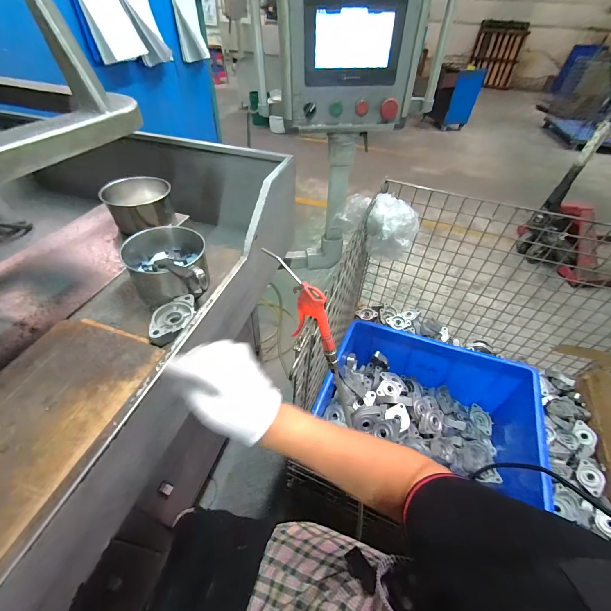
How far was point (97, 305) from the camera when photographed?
0.523m

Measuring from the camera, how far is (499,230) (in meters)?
0.936

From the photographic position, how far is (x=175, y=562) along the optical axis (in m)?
0.518

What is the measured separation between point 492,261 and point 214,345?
1014 millimetres

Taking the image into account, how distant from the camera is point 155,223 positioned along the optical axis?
69.7 centimetres

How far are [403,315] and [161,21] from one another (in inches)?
81.38

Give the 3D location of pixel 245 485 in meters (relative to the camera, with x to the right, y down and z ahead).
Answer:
(-0.222, 0.661, 1.076)

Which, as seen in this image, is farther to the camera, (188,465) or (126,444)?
(188,465)

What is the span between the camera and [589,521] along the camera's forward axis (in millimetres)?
905

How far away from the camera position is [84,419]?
0.368 meters

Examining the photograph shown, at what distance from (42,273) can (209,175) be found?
1.579 feet

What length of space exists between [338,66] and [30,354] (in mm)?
766

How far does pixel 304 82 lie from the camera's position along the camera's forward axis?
635mm

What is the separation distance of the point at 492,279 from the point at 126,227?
1.171m

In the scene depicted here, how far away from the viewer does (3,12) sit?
50.2 cm

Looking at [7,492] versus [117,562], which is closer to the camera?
[7,492]

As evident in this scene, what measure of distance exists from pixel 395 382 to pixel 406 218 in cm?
51.7

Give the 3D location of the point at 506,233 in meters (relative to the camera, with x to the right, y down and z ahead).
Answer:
(0.641, -0.229, 0.931)

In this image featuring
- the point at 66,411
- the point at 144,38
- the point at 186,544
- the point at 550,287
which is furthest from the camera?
the point at 144,38

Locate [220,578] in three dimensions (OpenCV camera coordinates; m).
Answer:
(-0.137, 0.442, 0.473)

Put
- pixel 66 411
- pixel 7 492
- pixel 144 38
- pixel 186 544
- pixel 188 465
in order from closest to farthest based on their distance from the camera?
1. pixel 7 492
2. pixel 66 411
3. pixel 186 544
4. pixel 188 465
5. pixel 144 38

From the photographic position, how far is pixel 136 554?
0.594 metres

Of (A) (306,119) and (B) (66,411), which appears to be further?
(A) (306,119)
